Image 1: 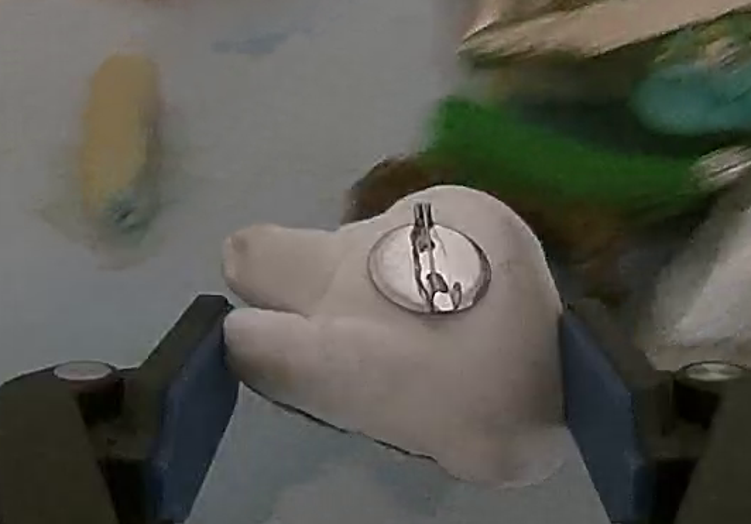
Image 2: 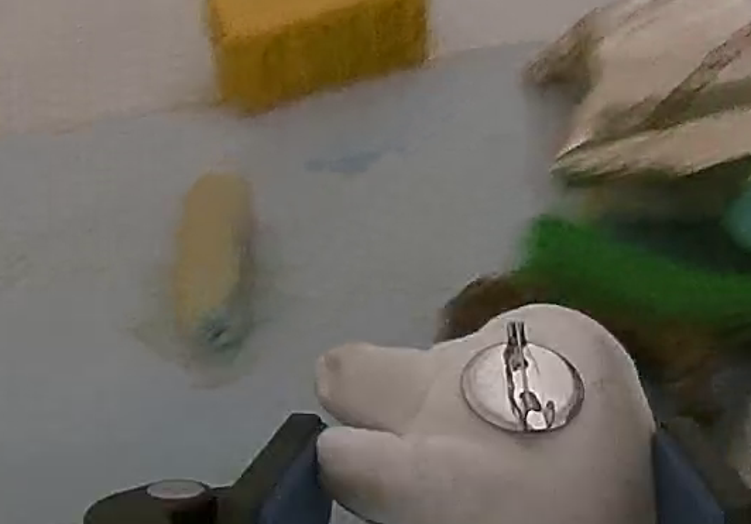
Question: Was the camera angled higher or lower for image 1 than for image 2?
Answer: lower

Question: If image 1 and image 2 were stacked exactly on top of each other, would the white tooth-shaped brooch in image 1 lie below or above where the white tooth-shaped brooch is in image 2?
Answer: above

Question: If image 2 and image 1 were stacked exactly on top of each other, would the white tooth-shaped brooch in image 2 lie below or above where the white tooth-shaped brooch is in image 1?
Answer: below

